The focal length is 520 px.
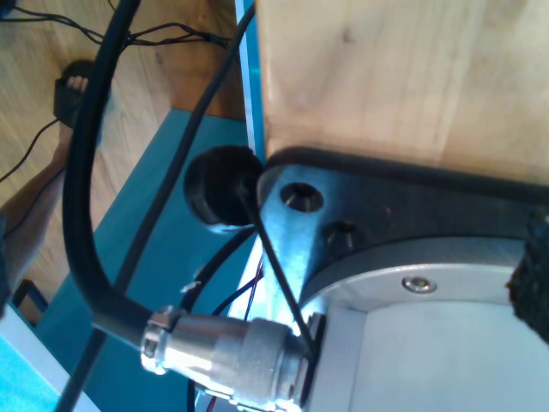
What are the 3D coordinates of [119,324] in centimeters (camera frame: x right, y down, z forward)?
(-4.8, 3.6, 16.6)

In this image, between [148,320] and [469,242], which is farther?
[148,320]

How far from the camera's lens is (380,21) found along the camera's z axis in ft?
0.326

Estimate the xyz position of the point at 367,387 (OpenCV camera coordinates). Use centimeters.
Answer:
(2.4, 4.4, 13.0)

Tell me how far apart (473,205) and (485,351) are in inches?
1.32

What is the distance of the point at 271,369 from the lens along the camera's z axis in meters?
0.145

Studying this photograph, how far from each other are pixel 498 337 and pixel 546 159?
0.139 ft

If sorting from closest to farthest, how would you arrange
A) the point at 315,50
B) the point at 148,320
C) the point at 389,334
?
the point at 315,50
the point at 389,334
the point at 148,320

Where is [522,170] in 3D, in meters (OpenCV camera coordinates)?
(0.055, -0.009, 0.117)

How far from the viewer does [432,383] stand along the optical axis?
0.395 feet

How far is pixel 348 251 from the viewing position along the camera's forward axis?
14.2 centimetres

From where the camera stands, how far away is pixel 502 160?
4.57 inches

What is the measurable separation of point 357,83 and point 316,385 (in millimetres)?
77

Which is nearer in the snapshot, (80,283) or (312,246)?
(312,246)

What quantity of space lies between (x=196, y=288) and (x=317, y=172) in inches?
4.04

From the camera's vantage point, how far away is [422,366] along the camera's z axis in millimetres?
124

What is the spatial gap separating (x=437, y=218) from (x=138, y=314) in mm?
96

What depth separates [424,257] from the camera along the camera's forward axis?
128mm

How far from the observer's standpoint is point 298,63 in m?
0.111

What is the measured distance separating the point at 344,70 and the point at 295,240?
5.7cm

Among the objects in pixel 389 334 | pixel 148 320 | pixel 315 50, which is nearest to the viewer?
pixel 315 50

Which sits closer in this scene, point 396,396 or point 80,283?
point 396,396

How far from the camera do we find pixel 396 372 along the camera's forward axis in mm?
127
